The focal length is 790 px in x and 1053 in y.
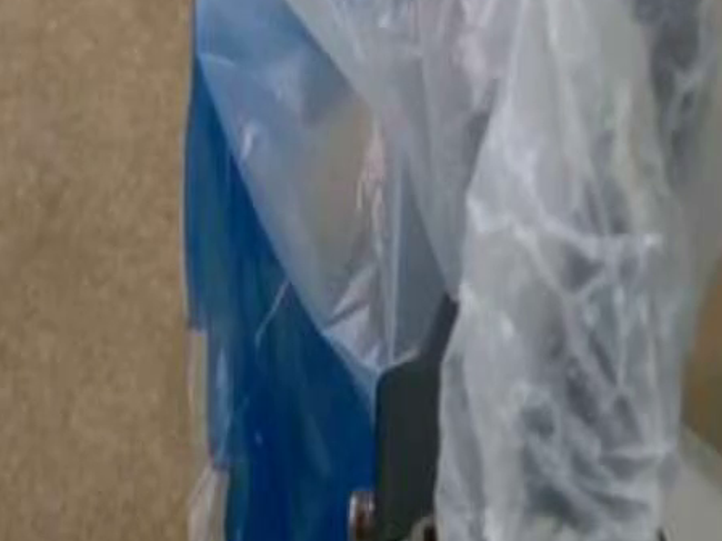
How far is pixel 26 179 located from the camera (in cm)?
54.5

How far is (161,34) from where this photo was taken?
2.041 ft

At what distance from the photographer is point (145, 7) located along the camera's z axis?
628mm

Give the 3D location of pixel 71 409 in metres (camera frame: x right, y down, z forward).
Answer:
(-0.179, 0.066, 0.495)

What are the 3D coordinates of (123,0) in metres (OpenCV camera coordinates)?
(-0.180, -0.153, 0.622)

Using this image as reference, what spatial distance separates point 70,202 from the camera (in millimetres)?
548

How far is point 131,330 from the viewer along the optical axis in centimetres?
52.5

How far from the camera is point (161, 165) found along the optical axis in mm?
577

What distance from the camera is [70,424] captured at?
1.613 feet

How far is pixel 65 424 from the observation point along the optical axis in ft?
1.610

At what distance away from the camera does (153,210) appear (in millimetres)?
563
